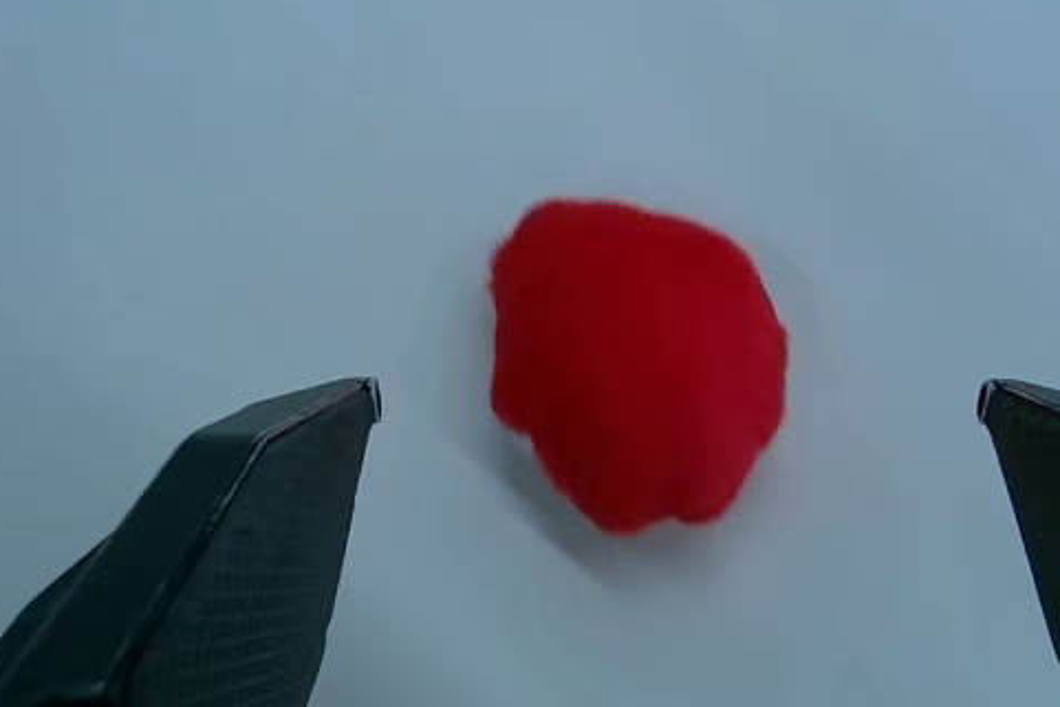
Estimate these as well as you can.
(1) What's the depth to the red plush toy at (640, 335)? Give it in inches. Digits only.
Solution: 6.1
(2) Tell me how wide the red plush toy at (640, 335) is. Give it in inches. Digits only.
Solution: 2.2
